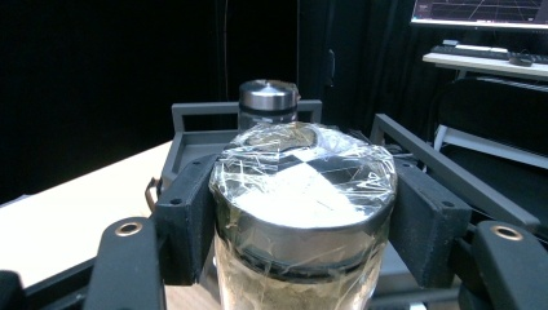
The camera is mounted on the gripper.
Is the spot at (x=26, y=206) less than 26 in away from where the picture was taken? True or false? true
Is the jar at (x=268, y=100) less than 6 in away from where the picture was taken? True or false? false
Is the spot at (x=185, y=113) less than 9 in away from where the picture was taken? True or false? false
